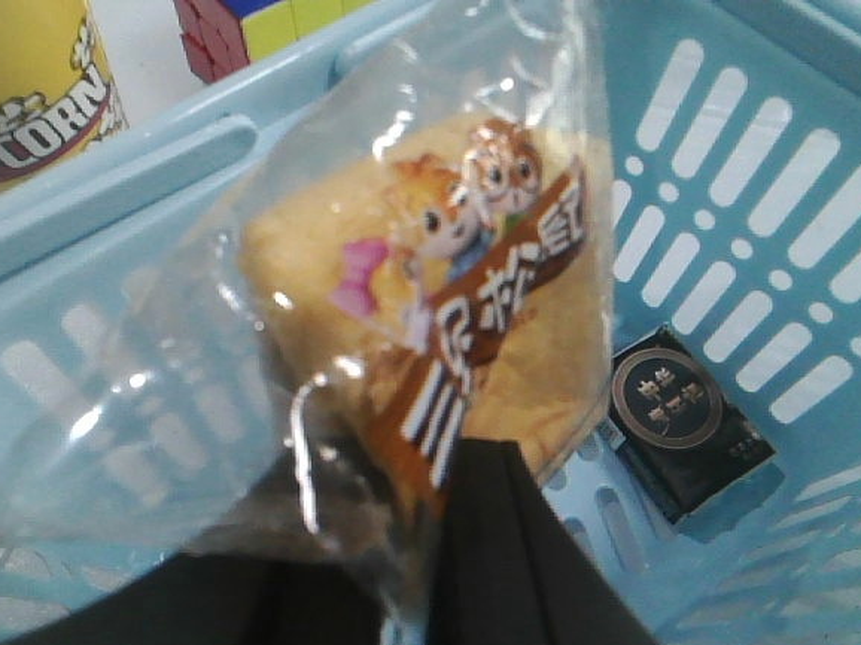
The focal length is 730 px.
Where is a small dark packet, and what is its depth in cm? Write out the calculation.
Pixel: (681, 438)
Edges: (619, 353), (723, 487)
Size in the image = sqrt((723 - 619)**2 + (487 - 353)**2) = 170 px
Physical size ~ 7.2 cm
Depth = focal length * physical size / size in the image = 730 * 7.2 / 170 = 30.9 cm
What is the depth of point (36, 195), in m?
0.188
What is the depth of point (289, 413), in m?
0.101
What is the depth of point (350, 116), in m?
0.142
